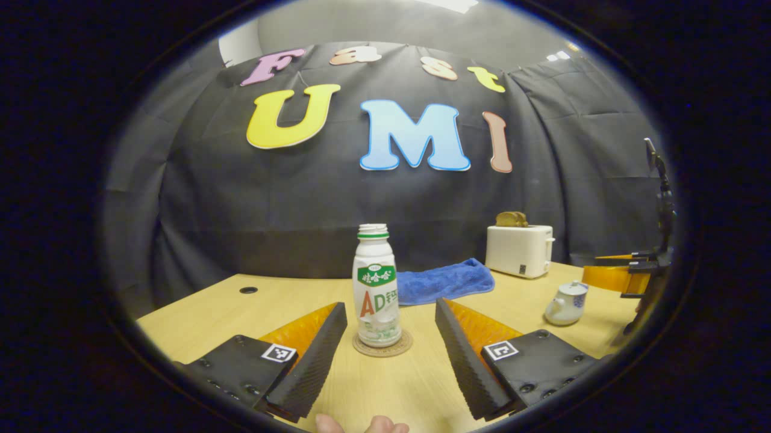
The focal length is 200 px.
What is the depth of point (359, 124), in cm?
58.3
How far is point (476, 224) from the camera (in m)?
0.679
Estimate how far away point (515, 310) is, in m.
0.312
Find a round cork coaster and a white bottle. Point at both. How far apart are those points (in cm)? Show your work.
Round cork coaster: at (383, 346), depth ≈ 24.5 cm
White bottle: at (376, 286), depth ≈ 23.1 cm
Offset across the image ≈ 13.1 cm
Depth offset = 24.5 - 23.1 = 1.4 cm
Distance = √(offset across the image² + depth offset²) = √(13.1² + 1.4²) = 13.2 cm
